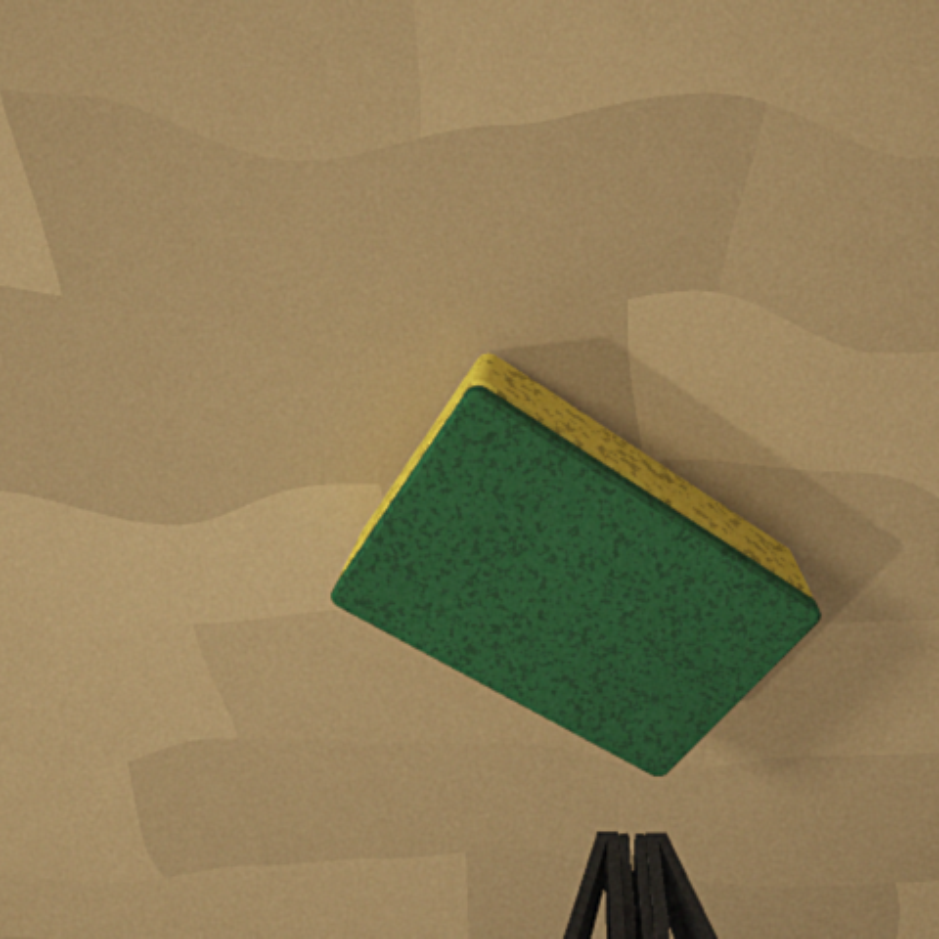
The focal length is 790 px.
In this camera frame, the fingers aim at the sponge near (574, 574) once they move up.
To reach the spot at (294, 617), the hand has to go left.
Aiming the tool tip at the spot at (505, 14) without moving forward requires 2.3 cm left and 12.5 cm up.
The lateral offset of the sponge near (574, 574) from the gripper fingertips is 0.9 cm left.
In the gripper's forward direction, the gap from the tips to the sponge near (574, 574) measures 6.1 cm.
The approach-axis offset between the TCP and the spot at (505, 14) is 9.2 cm.
